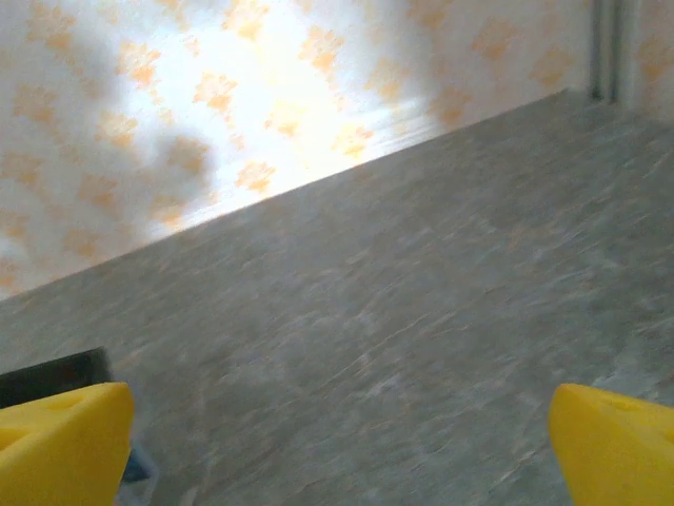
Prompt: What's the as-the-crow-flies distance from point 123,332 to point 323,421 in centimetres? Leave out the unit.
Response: 28.1

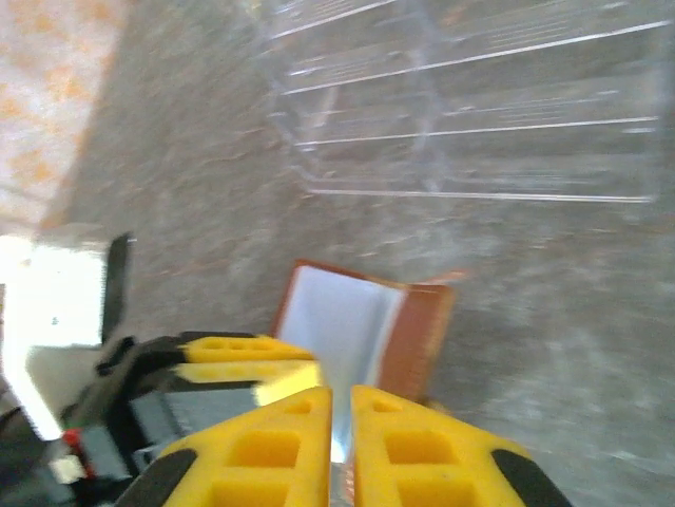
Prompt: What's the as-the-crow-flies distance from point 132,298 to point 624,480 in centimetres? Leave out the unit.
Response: 39.7

